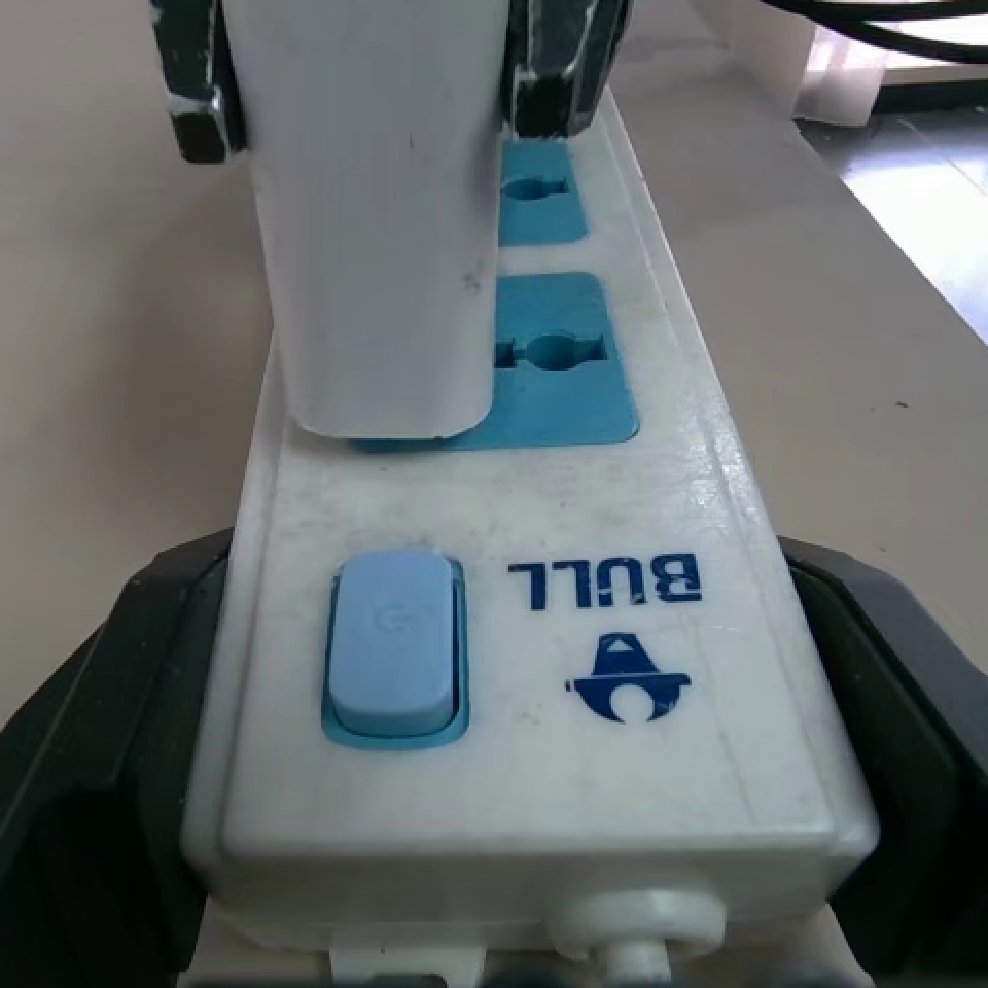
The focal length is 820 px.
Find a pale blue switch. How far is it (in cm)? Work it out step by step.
Pixel: (394, 659)
Edge pixels: (330, 644), (455, 644)
Span in the image = 455 - 330 = 125 px
True span ~ 1.1 cm
Distance = focal length * true span / span in the image = 820 * 1.1 / 125 = 7.2 cm
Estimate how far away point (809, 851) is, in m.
0.06
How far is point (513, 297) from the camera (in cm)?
11.0
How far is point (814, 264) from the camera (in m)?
0.17
